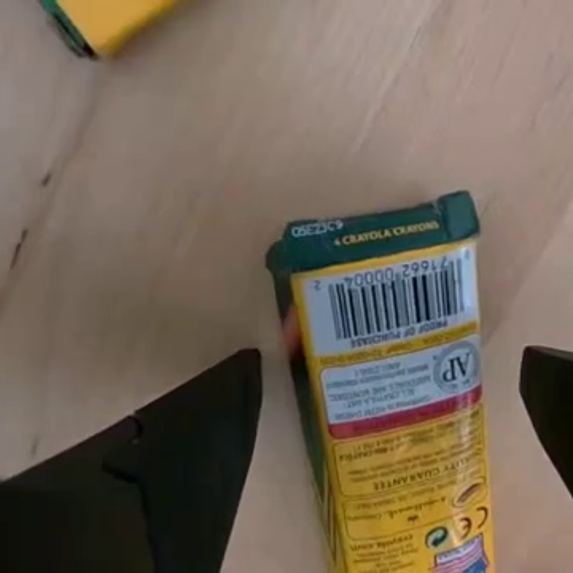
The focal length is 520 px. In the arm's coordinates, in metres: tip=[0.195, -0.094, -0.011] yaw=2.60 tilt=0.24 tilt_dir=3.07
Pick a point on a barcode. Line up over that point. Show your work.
Barcode: at (381, 307)
Where the gripper would land: (399, 370)
Gap right in the picture: about -0.007 m
Gap up in the picture: about 0.017 m
Picture right, in the arm's axes = (cos(yaw), sin(yaw)) = (cos(2.60), sin(2.60)) = (-0.857, 0.516)
Picture up, in the arm's axes = (-sin(yaw), cos(yaw)) = (-0.516, -0.857)
Move = gap right * picture right + gap up * picture up = -0.007 * (-0.857, 0.516) + 0.017 * (-0.516, -0.857) = (-0.003, -0.018) m
New position = tip + move = (0.195, -0.094) + (-0.003, -0.018) = (0.192, -0.112) m
Length of the move = sqrt((-0.003)^2 + (-0.018)^2) = 0.018 m
Lined up before moving (within 0.02 m)? 0.018 < 0.02, so yes
